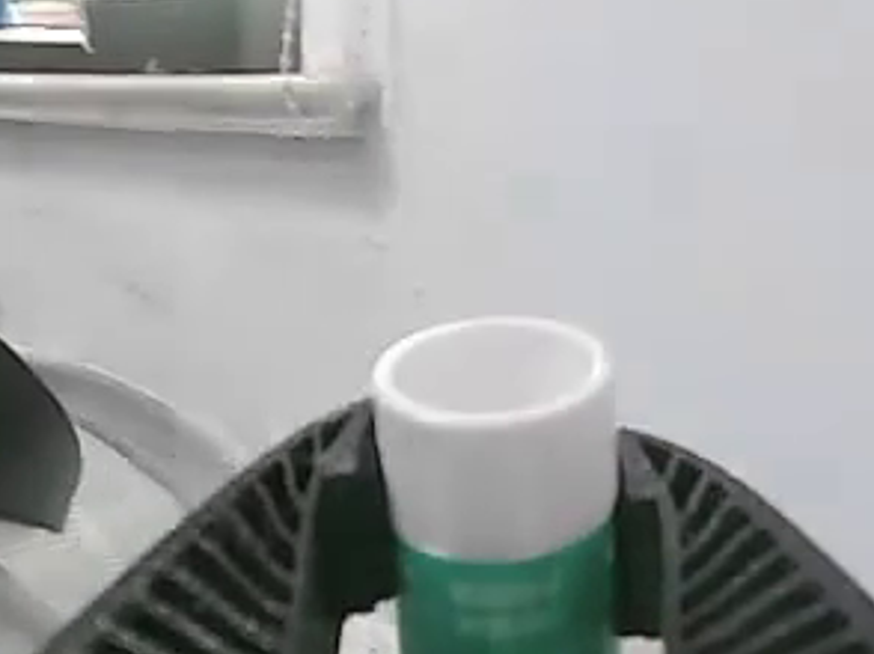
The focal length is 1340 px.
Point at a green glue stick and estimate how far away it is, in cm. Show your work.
Pixel: (489, 590)
Opposite edges: (399, 602), (613, 599)
Span in the image = sqrt((613 - 399)**2 + (602 - 599)**2) = 214 px
Real span ~ 1.9 cm
Distance from the camera = focal length * real span / span in the image = 1340 * 1.9 / 214 = 11.9 cm
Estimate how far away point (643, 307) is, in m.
0.672
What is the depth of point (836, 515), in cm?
62.5
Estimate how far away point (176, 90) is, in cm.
85.5
